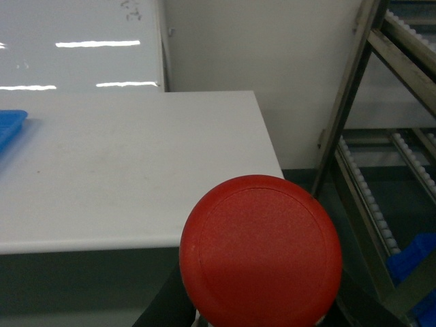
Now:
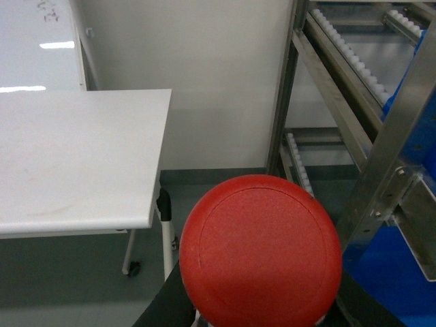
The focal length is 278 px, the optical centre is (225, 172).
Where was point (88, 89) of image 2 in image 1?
[165, 90]
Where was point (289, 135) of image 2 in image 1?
[341, 136]
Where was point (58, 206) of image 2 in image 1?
hidden
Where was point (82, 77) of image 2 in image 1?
[161, 77]
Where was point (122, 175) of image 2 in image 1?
hidden
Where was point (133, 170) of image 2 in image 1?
hidden
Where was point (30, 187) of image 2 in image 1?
[159, 196]
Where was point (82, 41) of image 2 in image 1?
[164, 41]
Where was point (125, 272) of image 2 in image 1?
hidden
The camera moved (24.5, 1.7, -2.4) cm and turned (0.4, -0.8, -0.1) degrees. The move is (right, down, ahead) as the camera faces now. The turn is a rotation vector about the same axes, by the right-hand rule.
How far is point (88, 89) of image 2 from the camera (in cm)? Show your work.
Same point in image 1: (165, 90)
Lens distortion: small
Without the rotation = (165, 90) rotated by (-0.4, 0.8, 0.1) degrees = (169, 92)
Parallax in x = 169 - 88 = 81 px
Pixels from centre = 169 - 225 = -56 px
Depth = (focal length * move right - pixels from centre * move ahead) / parallax = (278 * 24.5 - (-56) * (-2.4)) / 81 = (6811 - 134.4) / 81 = 6676.6 / 81 = 82.4 cm
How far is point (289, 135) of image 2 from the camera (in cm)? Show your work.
Same point in image 1: (341, 136)
Lens distortion: small
Without the rotation = (341, 136) rotated by (-0.4, 0.8, 0.1) degrees = (346, 138)
Parallax in x = 346 - 289 = 57 px
Pixels from centre = 346 - 225 = 121 px
Depth = (focal length * move right - pixels from centre * move ahead) / parallax = (278 * 24.5 - 121 * (-2.4)) / 57 = (6811 - (-290.4)) / 57 = 7101.4 / 57 = 124.6 cm
